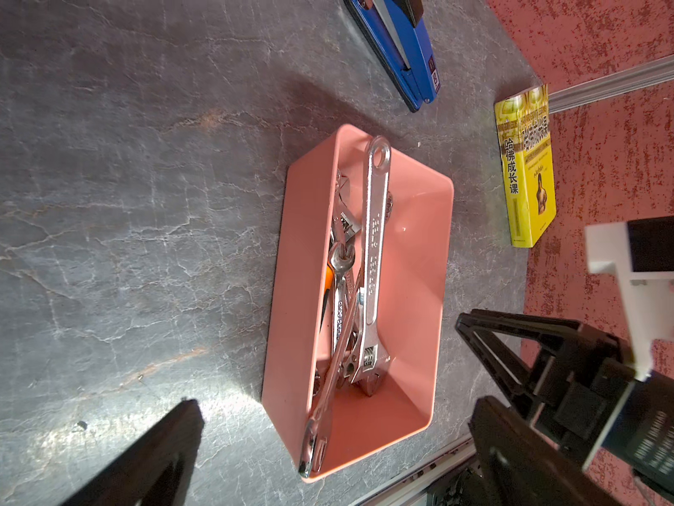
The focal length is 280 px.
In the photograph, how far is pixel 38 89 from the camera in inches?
6.45

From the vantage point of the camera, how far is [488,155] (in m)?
0.52

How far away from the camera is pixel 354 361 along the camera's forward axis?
0.916ft

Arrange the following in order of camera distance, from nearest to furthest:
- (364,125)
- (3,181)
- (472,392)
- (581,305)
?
(3,181) < (364,125) < (472,392) < (581,305)

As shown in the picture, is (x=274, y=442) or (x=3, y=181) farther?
(x=274, y=442)

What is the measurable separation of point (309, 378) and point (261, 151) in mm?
180

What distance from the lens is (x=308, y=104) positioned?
0.28 metres

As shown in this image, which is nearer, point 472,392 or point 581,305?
point 472,392

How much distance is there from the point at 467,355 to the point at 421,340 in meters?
0.27

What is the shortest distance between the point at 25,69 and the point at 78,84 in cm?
2.2

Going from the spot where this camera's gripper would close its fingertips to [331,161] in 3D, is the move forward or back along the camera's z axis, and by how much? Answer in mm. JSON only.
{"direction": "forward", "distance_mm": 99}

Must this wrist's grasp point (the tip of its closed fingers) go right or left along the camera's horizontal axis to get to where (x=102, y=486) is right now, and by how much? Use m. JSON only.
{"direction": "left", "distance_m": 0.051}

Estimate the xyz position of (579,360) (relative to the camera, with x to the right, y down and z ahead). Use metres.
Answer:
(0.159, 0.066, 0.186)

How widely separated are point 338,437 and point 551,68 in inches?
32.00

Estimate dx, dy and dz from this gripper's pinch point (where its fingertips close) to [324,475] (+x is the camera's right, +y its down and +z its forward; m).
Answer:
(-0.009, 0.095, 0.103)

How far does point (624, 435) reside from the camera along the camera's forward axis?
16.9cm

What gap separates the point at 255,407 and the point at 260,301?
9.0cm

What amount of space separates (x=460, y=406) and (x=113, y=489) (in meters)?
0.55

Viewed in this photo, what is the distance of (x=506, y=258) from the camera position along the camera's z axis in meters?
0.60

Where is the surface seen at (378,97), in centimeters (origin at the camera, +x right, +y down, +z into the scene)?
(5.0, -17.4, 33.8)

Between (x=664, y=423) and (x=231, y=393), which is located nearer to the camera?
(x=664, y=423)

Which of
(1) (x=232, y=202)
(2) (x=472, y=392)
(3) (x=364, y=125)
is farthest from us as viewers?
(2) (x=472, y=392)

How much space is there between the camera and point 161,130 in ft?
0.67

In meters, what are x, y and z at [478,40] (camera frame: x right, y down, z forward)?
(0.242, -0.340, 0.481)

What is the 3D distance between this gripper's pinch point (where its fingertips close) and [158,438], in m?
0.05

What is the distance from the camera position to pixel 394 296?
32.8 centimetres

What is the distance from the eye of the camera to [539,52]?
0.59m
